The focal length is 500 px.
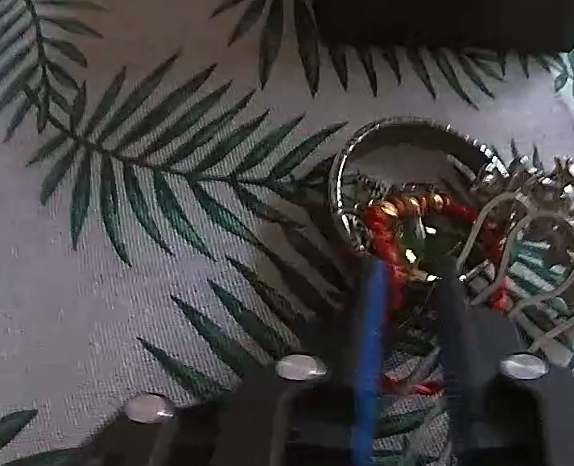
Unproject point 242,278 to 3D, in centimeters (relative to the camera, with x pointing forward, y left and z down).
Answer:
(13.8, 1.3, 1.3)

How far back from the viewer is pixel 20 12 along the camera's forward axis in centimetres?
17.8

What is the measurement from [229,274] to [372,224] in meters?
0.042

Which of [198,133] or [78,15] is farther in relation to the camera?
[78,15]

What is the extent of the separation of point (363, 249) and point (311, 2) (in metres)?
0.120

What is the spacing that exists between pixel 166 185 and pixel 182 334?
0.150 ft

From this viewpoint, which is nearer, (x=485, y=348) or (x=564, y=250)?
(x=485, y=348)

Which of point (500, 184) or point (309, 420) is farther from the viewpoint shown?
point (500, 184)

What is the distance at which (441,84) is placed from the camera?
18.1 centimetres

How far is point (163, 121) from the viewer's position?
0.160 m

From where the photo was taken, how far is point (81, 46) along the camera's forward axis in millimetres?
172

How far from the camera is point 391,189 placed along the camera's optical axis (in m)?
0.154

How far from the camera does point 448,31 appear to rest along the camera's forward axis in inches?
7.15

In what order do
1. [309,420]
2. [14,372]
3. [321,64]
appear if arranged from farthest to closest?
[321,64] > [14,372] > [309,420]

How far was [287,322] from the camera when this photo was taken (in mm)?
134

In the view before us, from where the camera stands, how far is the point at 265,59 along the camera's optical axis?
0.581 feet

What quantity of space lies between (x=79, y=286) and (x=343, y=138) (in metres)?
0.097

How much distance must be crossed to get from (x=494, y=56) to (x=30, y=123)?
0.628 feet

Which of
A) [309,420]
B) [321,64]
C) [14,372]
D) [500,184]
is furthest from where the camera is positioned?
[321,64]

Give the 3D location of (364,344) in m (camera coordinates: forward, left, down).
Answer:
(0.090, -0.014, 0.021)

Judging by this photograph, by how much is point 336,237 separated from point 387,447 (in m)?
0.062

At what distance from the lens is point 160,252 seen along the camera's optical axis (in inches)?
5.48

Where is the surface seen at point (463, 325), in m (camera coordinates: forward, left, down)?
(0.092, -0.033, 0.019)
